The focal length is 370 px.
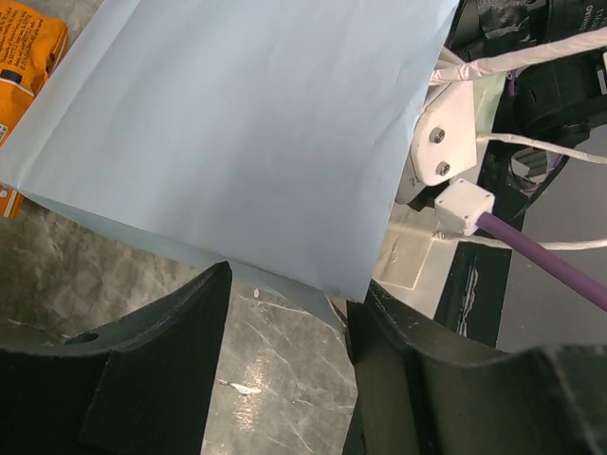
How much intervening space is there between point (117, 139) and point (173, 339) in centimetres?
12.0

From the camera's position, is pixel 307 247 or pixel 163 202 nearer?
pixel 307 247

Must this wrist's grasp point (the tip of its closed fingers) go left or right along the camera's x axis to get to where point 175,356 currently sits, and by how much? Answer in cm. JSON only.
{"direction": "left", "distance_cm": 2.4}

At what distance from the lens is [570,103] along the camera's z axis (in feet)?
1.087

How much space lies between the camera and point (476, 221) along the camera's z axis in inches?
6.18

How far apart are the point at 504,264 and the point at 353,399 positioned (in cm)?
24.5

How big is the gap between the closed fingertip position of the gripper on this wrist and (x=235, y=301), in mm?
214

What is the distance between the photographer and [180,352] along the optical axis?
3.64 inches

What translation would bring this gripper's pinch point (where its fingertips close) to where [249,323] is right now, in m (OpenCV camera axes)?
(-0.044, 0.071, 0.202)

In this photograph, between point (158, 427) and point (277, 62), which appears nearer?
point (158, 427)

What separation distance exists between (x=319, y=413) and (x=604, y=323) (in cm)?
41.7

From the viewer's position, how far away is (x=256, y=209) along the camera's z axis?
13.0 cm

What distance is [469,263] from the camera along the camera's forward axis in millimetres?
434

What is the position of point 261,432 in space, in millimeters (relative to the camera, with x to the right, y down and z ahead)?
(-38, 188, 341)

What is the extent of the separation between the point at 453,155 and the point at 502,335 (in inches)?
14.54

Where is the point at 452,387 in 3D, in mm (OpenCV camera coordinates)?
(20, 21, 48)

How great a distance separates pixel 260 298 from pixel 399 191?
0.232 meters

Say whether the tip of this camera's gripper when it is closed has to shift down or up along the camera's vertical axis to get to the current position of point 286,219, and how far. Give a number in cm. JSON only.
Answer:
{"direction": "up", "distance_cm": 2.1}

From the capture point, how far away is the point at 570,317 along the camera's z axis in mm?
477

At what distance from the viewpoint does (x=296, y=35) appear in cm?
14.9

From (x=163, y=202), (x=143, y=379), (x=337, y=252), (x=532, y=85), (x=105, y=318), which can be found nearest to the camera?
(x=143, y=379)

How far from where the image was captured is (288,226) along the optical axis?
4.89 inches

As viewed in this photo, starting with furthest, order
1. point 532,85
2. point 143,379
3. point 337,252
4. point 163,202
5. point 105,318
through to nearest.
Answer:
point 532,85 → point 105,318 → point 163,202 → point 337,252 → point 143,379

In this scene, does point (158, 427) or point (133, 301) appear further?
point (133, 301)

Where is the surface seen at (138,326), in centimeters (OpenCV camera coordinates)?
(-3.7, 2.2, 8.5)

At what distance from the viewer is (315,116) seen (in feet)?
0.443

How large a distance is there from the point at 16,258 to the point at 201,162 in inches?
9.93
